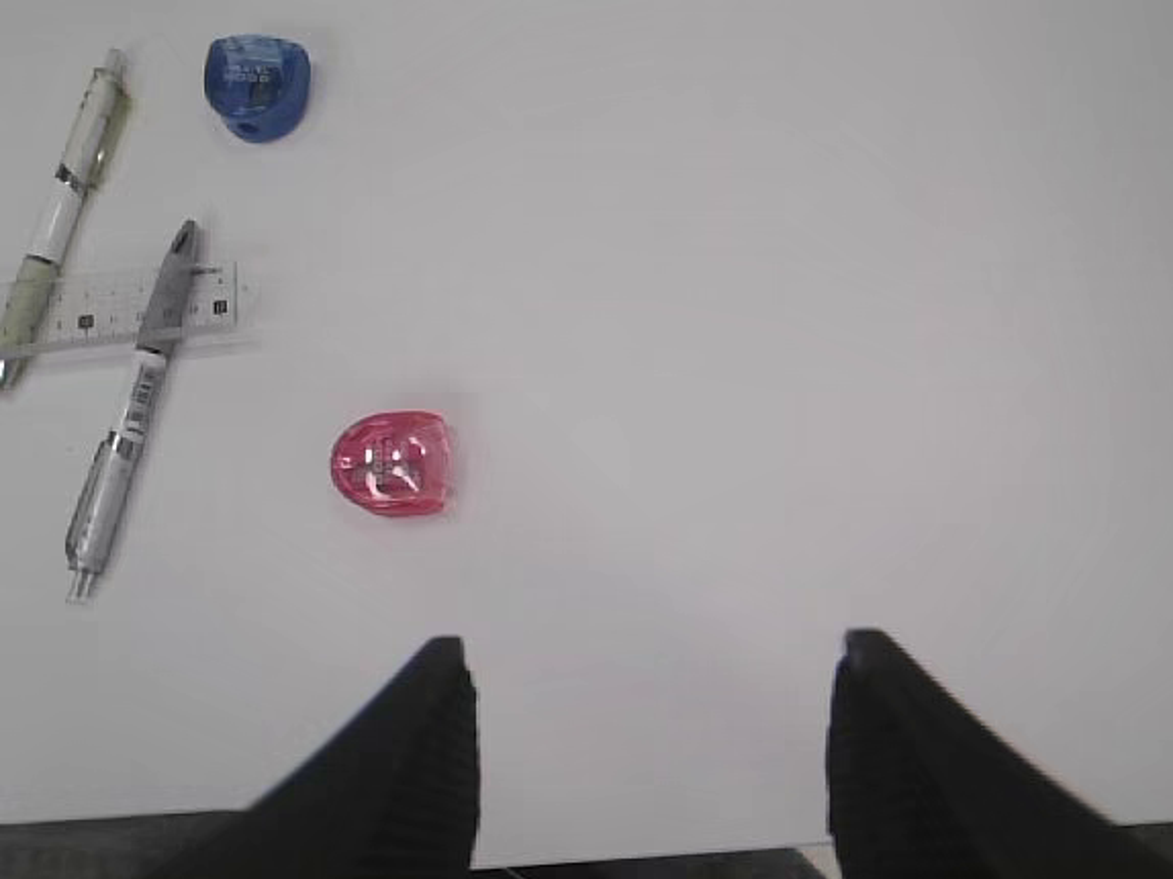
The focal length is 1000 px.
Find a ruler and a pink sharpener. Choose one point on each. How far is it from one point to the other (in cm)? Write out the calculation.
Ruler: at (92, 307), depth ≈ 38.1 cm
Pink sharpener: at (389, 467), depth ≈ 36.0 cm
Difference across the image ≈ 13.1 cm
Depth difference = 38.1 - 36.0 = 2.1 cm
Total distance = sqrt(difference across the image^2 + depth difference^2) = sqrt(13.1^2 + 2.1^2) = 13.3 cm
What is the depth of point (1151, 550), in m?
0.366
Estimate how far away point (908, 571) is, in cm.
36.6
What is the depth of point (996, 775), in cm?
8.4
